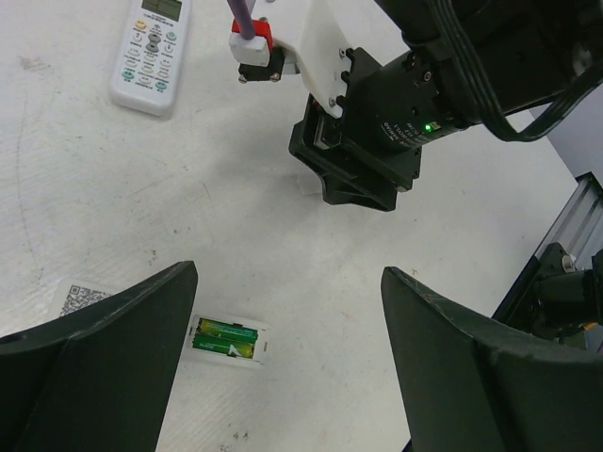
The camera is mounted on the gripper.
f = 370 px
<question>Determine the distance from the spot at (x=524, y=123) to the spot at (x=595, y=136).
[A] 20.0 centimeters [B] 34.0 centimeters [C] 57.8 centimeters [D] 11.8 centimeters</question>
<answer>D</answer>
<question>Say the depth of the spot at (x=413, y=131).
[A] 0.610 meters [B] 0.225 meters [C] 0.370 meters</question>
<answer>B</answer>
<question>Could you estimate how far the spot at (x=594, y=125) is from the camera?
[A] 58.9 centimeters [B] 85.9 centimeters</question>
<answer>A</answer>
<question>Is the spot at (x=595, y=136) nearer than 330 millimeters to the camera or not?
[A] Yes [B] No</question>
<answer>B</answer>
